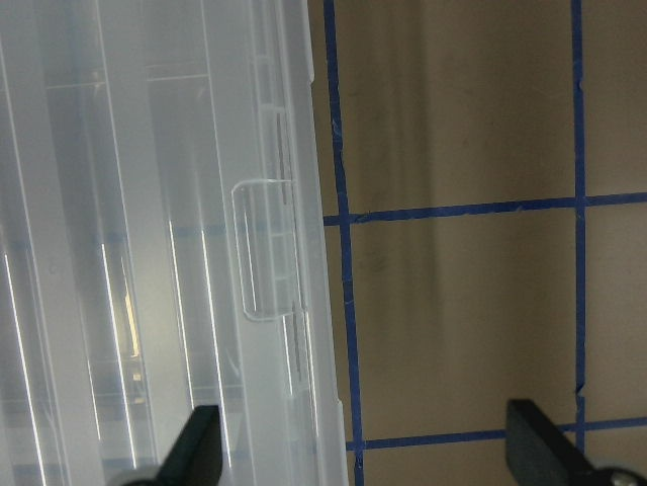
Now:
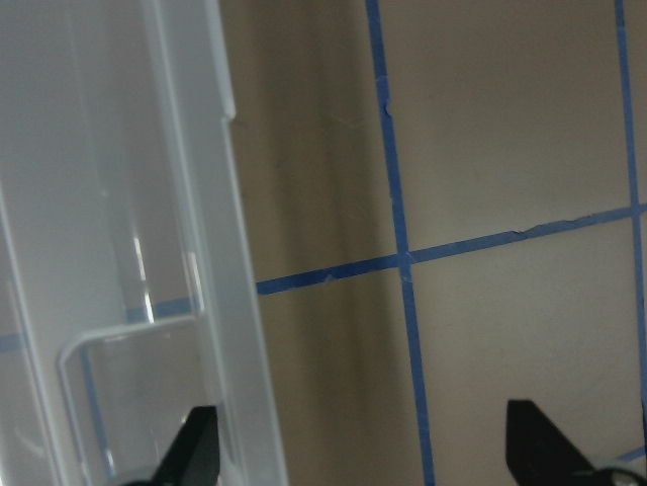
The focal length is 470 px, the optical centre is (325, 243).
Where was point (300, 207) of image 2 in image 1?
[504, 154]
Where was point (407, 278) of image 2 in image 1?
[581, 217]
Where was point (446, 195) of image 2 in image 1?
[622, 155]
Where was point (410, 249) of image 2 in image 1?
[587, 195]
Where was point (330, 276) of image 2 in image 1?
[520, 207]
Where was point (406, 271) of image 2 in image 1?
[581, 211]
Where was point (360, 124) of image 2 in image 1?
[557, 95]
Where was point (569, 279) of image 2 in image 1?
out of view
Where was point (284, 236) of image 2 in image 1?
[490, 174]
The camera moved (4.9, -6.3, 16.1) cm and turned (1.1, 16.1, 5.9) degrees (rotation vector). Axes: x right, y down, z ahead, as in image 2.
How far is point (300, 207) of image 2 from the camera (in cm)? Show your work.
In image 1: (504, 154)
Lens distortion: small
Without the rotation = (504, 154) rotated by (-1.1, -16.1, -5.9) degrees = (355, 158)
Parallax in x = 355 - 300 = 55 px
Pixels from centre = 355 - 325 = 30 px
Depth = (focal length × move right - pixels from centre × move ahead) / parallax = (470 × 4.9 - 30 × 16.1) / 55 = (2303 - 483) / 55 = 1820 / 55 = 33.1 cm
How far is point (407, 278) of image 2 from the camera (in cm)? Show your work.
In image 1: (581, 217)
Lens distortion: small
Without the rotation = (581, 217) rotated by (-1.1, -16.1, -5.9) degrees = (426, 211)
Parallax in y = 211 - 278 = -67 px
Pixels from centre = 211 - 243 = -32 px
Depth = (focal length × move down - pixels from centre × move ahead) / parallax = (470 × (-6.3) - (-32) × 16.1) / (-67) = (-2961 - (-515.2)) / (-67) = -2445.8 / (-67) = 36.5 cm
